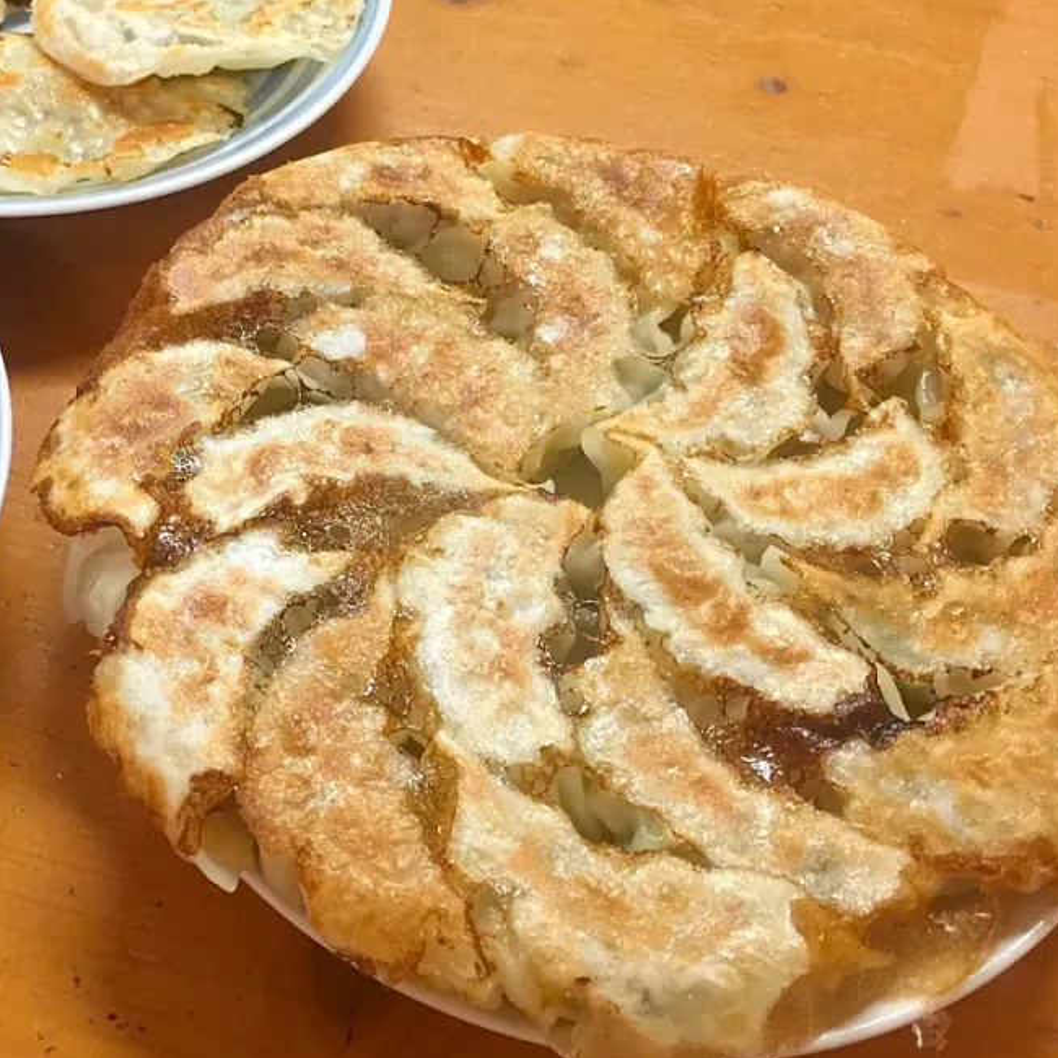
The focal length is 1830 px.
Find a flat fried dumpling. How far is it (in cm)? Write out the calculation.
Pixel: (354, 811)
Edge pixels: (298, 642), (412, 977)
Size in pixels = sqrt((412 - 298)^2 + (977 - 642)^2) = 354 px
True size ≈ 6.8 cm
Distance from the camera = focal length * true size / size in pixels = 1830 * 6.8 / 354 = 35.2 cm
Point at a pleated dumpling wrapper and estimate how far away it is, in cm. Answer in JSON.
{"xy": [207, 7], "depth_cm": 53.7}
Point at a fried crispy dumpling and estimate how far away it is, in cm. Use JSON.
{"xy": [43, 124], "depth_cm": 51.7}
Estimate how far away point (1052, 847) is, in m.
0.350
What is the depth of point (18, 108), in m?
0.519
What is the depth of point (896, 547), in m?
0.380
